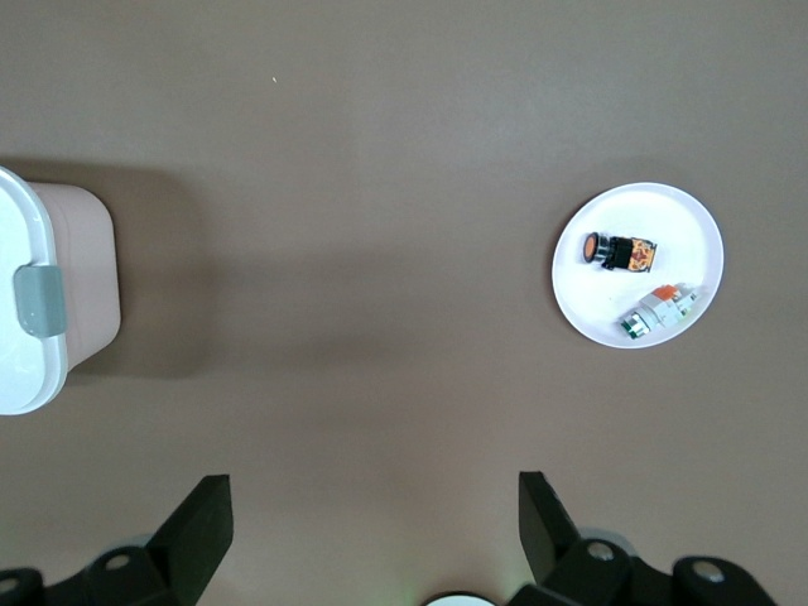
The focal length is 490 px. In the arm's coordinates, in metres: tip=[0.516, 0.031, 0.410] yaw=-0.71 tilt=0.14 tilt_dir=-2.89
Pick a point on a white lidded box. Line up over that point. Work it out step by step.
White lidded box: pixel (37, 304)
Where the gripper would land: (422, 275)
Gap right in the picture ~ -0.339 m
Gap up in the picture ~ 0.000 m
Picture right, in the arm's axes = (cos(yaw), sin(yaw)) = (cos(-0.71), sin(-0.71)) = (0.758, -0.652)
Picture up, in the arm's axes = (-sin(yaw), cos(yaw)) = (0.652, 0.758)
Move = gap right * picture right + gap up * picture up = -0.339 * (0.758, -0.652) + 0.000 * (0.652, 0.758) = (-0.257, 0.221) m
New position = tip + move = (0.516, 0.031) + (-0.257, 0.221) = (0.259, 0.252) m
Length of the move = sqrt((-0.257)**2 + 0.221**2) = 0.339 m
Lined up before the move (within 0.02 m)? 0.339 >= 0.02, so no
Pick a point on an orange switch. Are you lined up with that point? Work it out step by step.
Orange switch: pixel (614, 250)
Where the gripper would land: (422, 275)
Gap right in the picture ~ 0.207 m
Gap up in the picture ~ 0.033 m
Picture right, in the arm's axes = (cos(yaw), sin(yaw)) = (cos(-0.71), sin(-0.71)) = (0.758, -0.652)
Picture up, in the arm's axes = (-sin(yaw), cos(yaw)) = (0.652, 0.758)
Move = gap right * picture right + gap up * picture up = 0.207 * (0.758, -0.652) + 0.033 * (0.652, 0.758) = (0.178, -0.110) m
New position = tip + move = (0.516, 0.031) + (0.178, -0.110) = (0.694, -0.079) m
Length of the move = sqrt(0.178**2 + (-0.110)**2) = 0.209 m
Lined up (within 0.02 m)? 0.209 >= 0.02, so no
